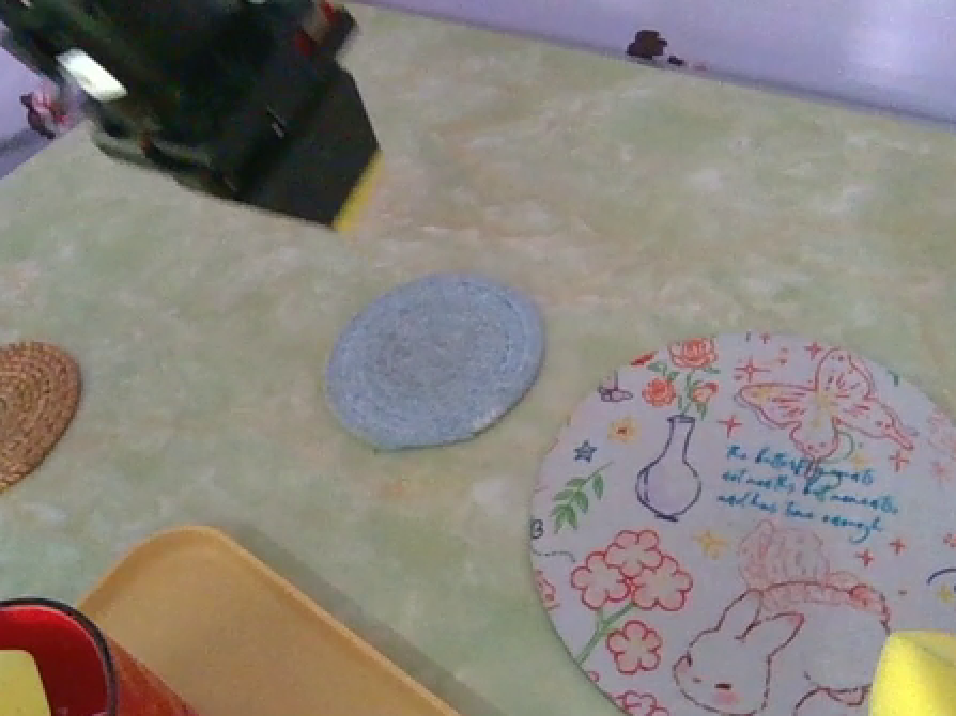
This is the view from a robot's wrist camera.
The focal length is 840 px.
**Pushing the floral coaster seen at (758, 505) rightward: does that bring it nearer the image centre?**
No

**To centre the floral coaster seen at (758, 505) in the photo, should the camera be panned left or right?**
Right

